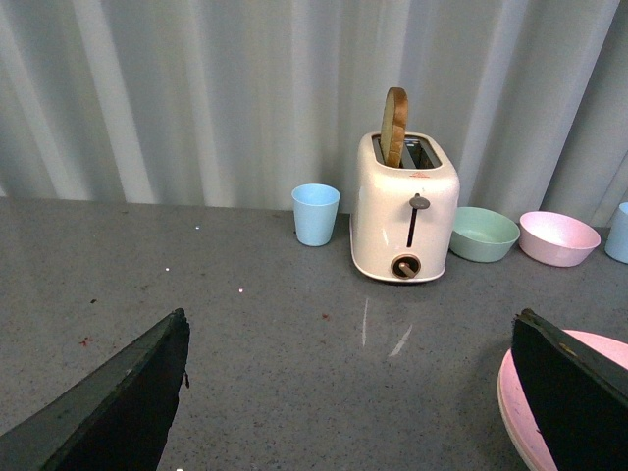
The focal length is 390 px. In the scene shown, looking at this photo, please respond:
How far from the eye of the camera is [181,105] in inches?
26.39

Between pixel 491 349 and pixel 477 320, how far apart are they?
50 mm

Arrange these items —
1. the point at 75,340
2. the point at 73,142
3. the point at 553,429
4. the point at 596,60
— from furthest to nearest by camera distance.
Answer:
the point at 73,142
the point at 596,60
the point at 75,340
the point at 553,429

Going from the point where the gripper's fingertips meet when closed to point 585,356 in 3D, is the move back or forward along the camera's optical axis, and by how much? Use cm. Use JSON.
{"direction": "back", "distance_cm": 2.2}

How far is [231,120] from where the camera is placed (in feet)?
2.228

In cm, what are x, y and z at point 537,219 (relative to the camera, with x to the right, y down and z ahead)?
(40.5, -4.0, 70.4)

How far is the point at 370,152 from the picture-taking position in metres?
0.572

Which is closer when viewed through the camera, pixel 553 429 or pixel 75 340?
pixel 553 429

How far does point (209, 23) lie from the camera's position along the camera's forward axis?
585 millimetres

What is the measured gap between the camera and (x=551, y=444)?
8.6 centimetres

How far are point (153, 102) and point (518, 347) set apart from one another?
2.340 ft

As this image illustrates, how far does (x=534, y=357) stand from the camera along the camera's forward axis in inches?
3.55

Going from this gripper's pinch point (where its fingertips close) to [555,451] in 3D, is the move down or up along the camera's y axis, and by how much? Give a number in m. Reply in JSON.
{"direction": "down", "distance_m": 0.025}

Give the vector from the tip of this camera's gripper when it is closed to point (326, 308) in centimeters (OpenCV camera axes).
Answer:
(0.8, 6.8, 41.9)

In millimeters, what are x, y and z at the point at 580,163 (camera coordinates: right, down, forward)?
(467, -137, 680)

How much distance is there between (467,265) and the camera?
0.616 m

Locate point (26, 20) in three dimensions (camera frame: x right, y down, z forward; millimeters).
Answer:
(-438, -338, 594)

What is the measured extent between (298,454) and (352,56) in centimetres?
57.0

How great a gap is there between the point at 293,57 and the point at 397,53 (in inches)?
6.36

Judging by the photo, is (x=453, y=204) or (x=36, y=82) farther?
(x=36, y=82)

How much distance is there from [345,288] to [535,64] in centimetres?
46.6

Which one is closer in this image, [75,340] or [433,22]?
[75,340]

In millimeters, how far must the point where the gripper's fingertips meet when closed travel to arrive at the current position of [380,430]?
321

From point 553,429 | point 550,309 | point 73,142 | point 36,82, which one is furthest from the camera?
point 73,142

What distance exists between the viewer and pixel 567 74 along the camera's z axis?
583 mm

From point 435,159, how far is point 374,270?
18.3 centimetres

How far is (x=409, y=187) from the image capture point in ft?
1.589
